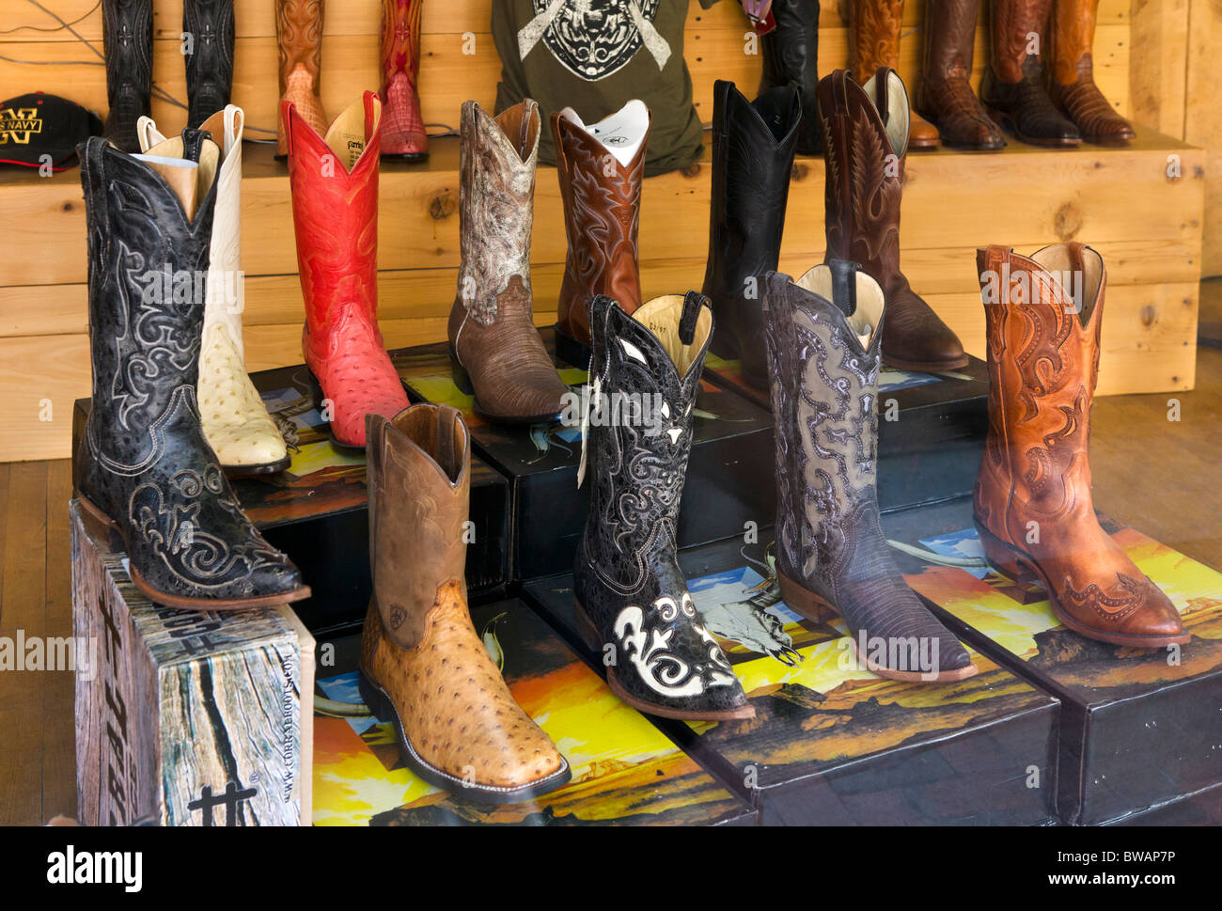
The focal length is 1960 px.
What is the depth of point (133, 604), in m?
1.497
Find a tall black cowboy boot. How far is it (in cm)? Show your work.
Location: (158, 386)
Edges: (129, 155), (195, 606)
Span in the image = √((195 − 129)² + (606 − 155)²) = 456 px
Real span ≈ 34.8 cm
Depth = focal length × real span ÷ span in the image = 1960 × 34.8 ÷ 456 = 149.6 cm
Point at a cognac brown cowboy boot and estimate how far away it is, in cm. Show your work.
Location: (1055, 448)
Edges: (1007, 247), (1088, 636)
Span in the image = √((1088 − 1007)² + (636 − 247)²) = 397 px
Real span ≈ 34.8 cm
Depth = focal length × real span ÷ span in the image = 1960 × 34.8 ÷ 397 = 171.8 cm
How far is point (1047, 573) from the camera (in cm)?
173.7
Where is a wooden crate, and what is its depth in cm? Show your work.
Location: (187, 704)
Edges: (70, 507), (288, 824)
Span in the image = √((288 − 70)² + (824 − 507)²) = 385 px
Real span ≈ 28.6 cm
Depth = focal length × real span ÷ span in the image = 1960 × 28.6 ÷ 385 = 145.6 cm
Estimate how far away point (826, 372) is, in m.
1.639
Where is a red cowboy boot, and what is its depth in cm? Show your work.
Location: (341, 265)
Edges: (331, 124), (355, 444)
Span in the image = √((355 − 331)² + (444 − 124)²) = 321 px
Real span ≈ 29.8 cm
Depth = focal length × real span ÷ span in the image = 1960 × 29.8 ÷ 321 = 182.0 cm
